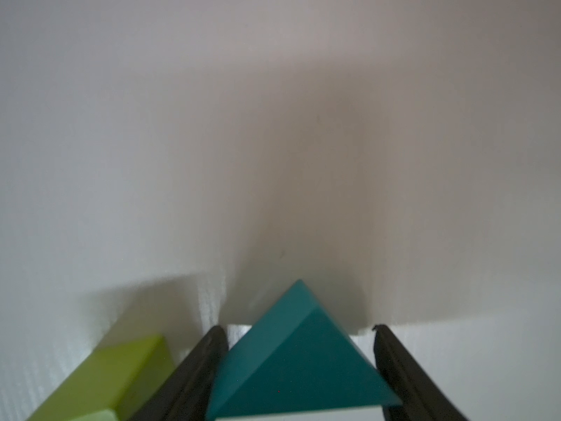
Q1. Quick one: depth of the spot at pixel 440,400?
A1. 0.060 m

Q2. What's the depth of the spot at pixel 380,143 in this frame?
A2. 0.091 m

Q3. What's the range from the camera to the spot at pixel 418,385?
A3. 0.065 m

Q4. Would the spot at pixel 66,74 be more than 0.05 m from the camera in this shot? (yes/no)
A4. yes

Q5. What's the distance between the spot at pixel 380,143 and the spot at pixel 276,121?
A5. 0.042 m

